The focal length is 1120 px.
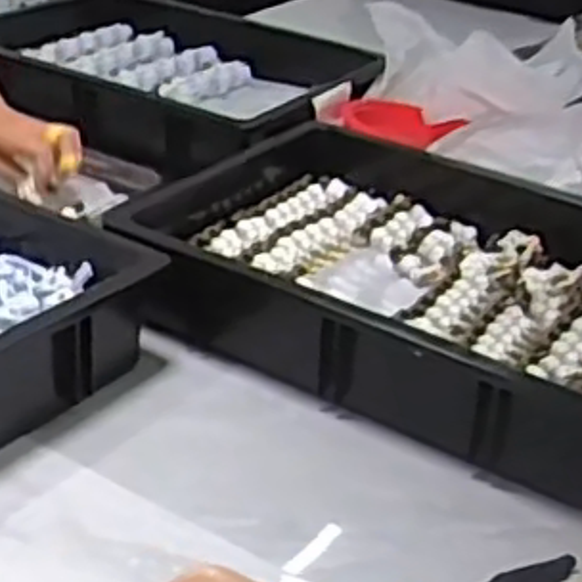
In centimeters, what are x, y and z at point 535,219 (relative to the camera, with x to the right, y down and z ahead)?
(20.7, -6.1, 95.4)

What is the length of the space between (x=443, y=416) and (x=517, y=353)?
4.20 inches

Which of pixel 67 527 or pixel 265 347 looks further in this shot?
pixel 265 347

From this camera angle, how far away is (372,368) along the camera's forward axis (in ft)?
2.534

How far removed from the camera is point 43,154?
3.286ft

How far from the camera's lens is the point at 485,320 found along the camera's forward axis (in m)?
0.859

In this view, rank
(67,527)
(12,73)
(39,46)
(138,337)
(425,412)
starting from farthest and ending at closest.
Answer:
(39,46), (12,73), (138,337), (425,412), (67,527)

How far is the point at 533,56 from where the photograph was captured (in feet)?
4.179

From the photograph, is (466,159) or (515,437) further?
(466,159)

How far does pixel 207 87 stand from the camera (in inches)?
48.37

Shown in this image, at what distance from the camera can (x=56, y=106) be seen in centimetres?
117.4

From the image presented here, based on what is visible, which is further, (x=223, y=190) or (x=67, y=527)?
(x=223, y=190)

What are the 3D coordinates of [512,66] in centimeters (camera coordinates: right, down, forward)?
(23.8, -24.1, 121.9)

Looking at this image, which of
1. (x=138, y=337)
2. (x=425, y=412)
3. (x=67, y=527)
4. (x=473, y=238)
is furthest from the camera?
(x=473, y=238)

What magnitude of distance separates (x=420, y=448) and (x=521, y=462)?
70mm

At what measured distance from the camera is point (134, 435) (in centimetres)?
79.6

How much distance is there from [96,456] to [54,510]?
8.6 cm

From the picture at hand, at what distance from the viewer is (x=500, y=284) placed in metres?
0.898

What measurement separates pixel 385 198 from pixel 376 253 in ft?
0.246

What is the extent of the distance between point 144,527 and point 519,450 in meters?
0.250

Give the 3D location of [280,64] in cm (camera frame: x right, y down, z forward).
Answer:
(-1.2, -25.0, 124.9)

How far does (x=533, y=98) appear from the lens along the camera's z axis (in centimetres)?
112.7

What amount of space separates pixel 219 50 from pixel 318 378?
2.003ft
